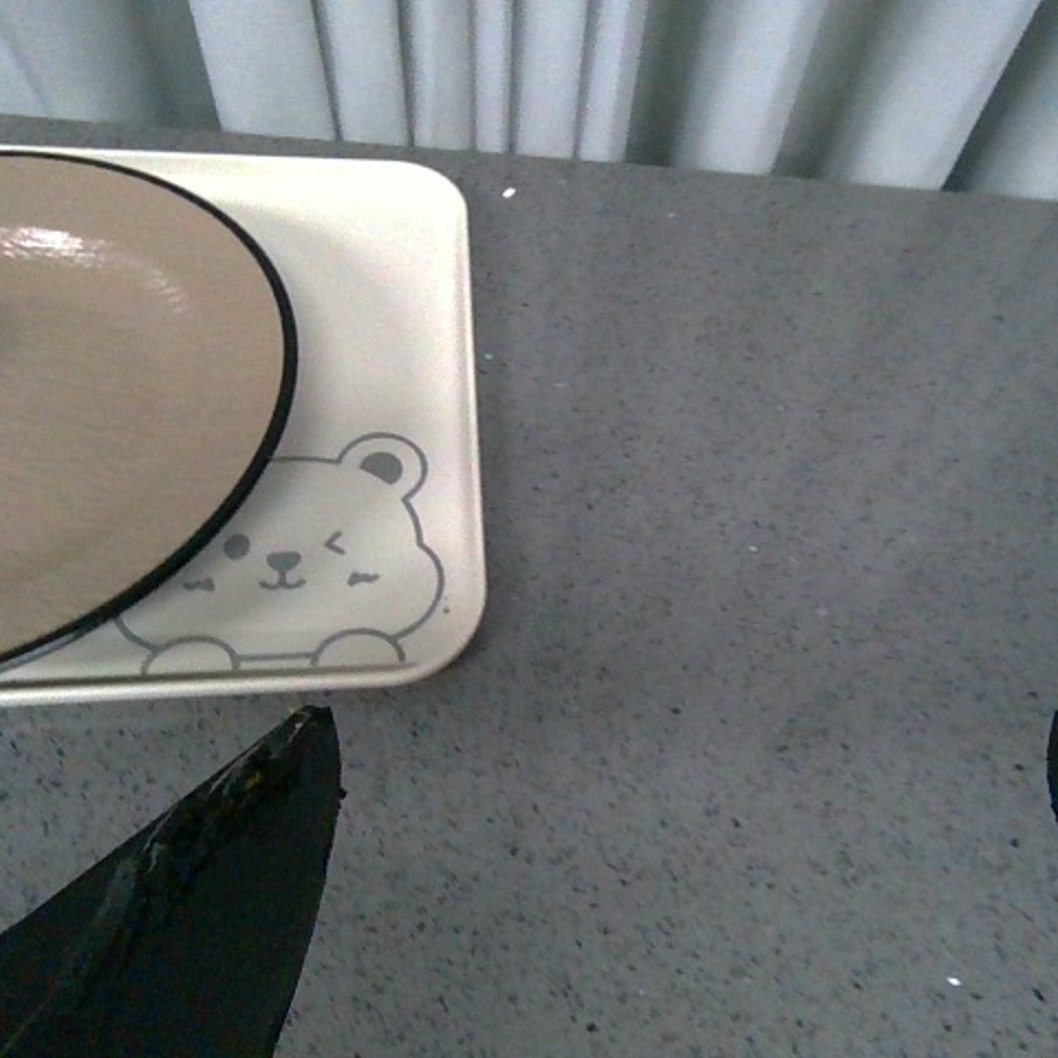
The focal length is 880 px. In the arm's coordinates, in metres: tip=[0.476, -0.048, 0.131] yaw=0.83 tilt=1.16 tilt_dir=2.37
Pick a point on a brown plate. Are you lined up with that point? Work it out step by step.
Brown plate: at (98, 419)
Spot straight below the gripper: (566, 996)
Offset right in the picture ≈ -0.178 m
Offset up in the picture ≈ 0.176 m
Picture right, in the arm's axes = (cos(yaw), sin(yaw)) = (cos(0.83), sin(0.83)) = (0.675, 0.738)
Picture up, in the arm's axes = (-sin(yaw), cos(yaw)) = (-0.738, 0.675)
Move = offset right * picture right + offset up * picture up = -0.178 * (0.675, 0.738) + 0.176 * (-0.738, 0.675) = (-0.250, -0.013) m
Goal = tip + move = (0.476, -0.048) + (-0.250, -0.013) = (0.226, -0.061) m
Length of the move = sqrt((-0.250)^2 + (-0.013)^2) = 0.250 m
Lined up (within 0.02 m)? 0.250 >= 0.02, so no
